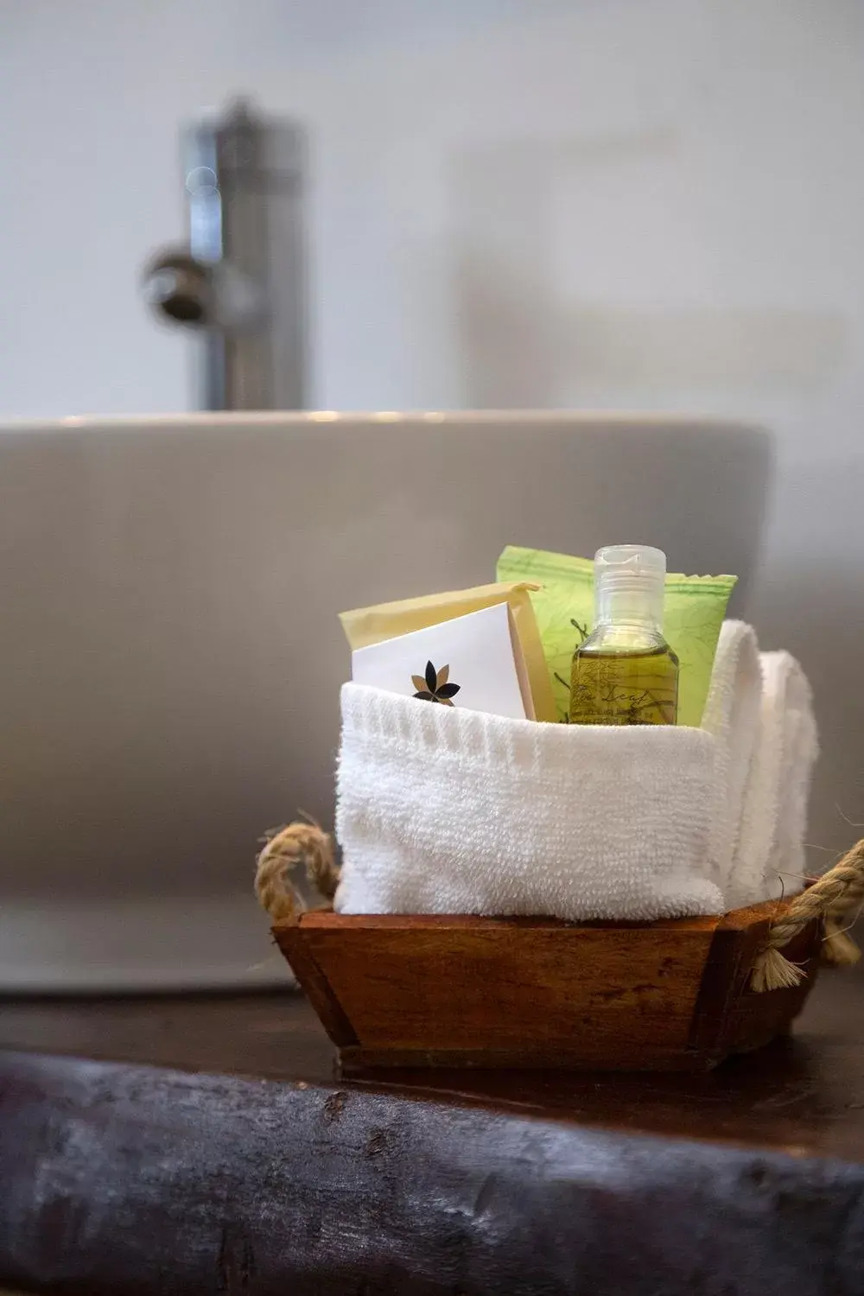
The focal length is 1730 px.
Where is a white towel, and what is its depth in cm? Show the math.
Position in the image: (519, 814)
Edges: (339, 796), (708, 832)
Size in the image = sqrt((708 - 339)^2 + (832 - 796)^2) = 371 px
True size: about 10.3 cm
Distance from the camera = focal length * true size / size in the image = 1730 * 10.3 / 371 = 48.0 cm
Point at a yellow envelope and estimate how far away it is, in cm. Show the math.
Position in the image: (459, 606)
Edges: (342, 612), (542, 643)
Size in the image = sqrt((542 - 342)^2 + (643 - 612)^2) = 202 px
True size: about 6.2 cm
Distance from the camera = focal length * true size / size in the image = 1730 * 6.2 / 202 = 53.1 cm
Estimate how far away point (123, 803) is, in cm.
64.8
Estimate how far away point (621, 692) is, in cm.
49.1
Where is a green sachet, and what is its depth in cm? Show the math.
Position in the image: (578, 619)
Edges: (498, 578), (715, 648)
Size in the image = sqrt((715 - 498)^2 + (648 - 578)^2) = 228 px
True size: about 7.2 cm
Distance from the camera = focal length * true size / size in the image = 1730 * 7.2 / 228 = 54.6 cm
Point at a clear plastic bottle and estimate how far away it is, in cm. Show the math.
Position in the image: (625, 644)
Edges: (620, 723), (632, 544)
Size in the image = sqrt((632 - 620)^2 + (723 - 544)^2) = 179 px
True size: about 5.2 cm
Distance from the camera = focal length * true size / size in the image = 1730 * 5.2 / 179 = 50.3 cm
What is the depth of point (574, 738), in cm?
47.4
